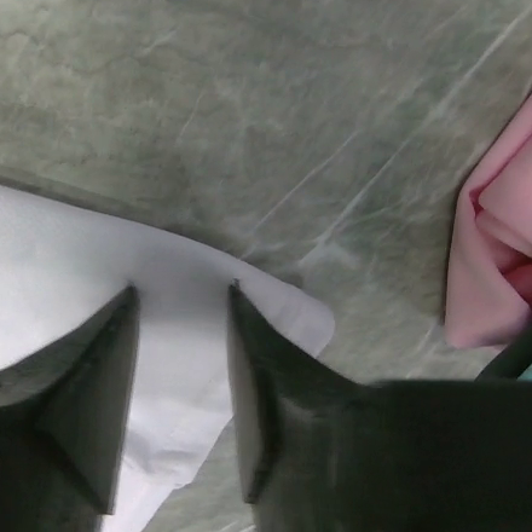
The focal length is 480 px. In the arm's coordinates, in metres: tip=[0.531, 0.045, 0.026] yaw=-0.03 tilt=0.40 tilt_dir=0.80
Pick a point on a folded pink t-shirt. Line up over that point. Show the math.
Folded pink t-shirt: at (515, 231)
Spot straight below the gripper: (177, 288)
Error right in the image ≈ 0.102 m
Error up in the image ≈ 0.019 m
Image right, in the arm's axes = (cos(yaw), sin(yaw)) = (cos(-0.03), sin(-0.03)) = (1.000, -0.030)
Image up, in the arm's axes = (-sin(yaw), cos(yaw)) = (0.030, 1.000)
Move = error right · image right + error up · image up = 0.102 · (1.000, -0.030) + 0.019 · (0.030, 1.000) = (0.103, 0.016) m
New position = tip + move = (0.531, 0.045) + (0.103, 0.016) = (0.634, 0.061) m
Distance to move = √(0.103² + 0.016²) = 0.104 m
Lined up to begin with (within 0.02 m)? 0.104 ≥ 0.02, so no
